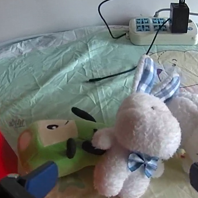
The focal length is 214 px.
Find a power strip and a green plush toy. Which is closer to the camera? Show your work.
Power strip: pixel (164, 32), depth ≈ 46.3 cm
Green plush toy: pixel (59, 148), depth ≈ 22.5 cm
Compare the depths: 22.5 < 46.3
Closer to the camera: green plush toy
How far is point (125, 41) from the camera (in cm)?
49.8
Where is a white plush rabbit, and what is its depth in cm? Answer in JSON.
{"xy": [142, 142], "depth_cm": 20.2}
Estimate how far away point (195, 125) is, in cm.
24.6
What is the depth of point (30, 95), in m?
0.374
